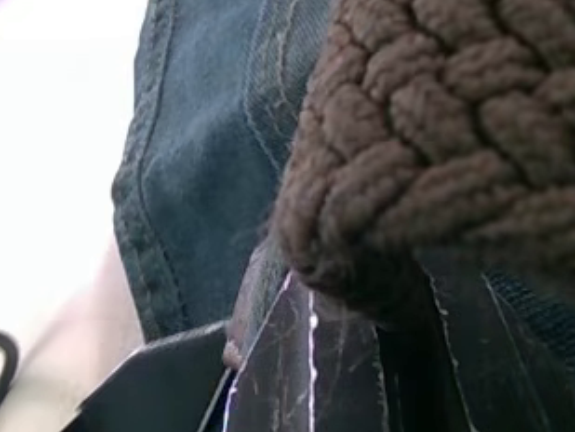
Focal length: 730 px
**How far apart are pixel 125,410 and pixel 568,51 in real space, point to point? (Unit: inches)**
It's about 5.9 in.

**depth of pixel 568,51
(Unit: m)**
The depth is 0.058 m.

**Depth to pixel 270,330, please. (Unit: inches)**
The depth is 2.8 in.

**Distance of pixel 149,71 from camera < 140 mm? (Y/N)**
N

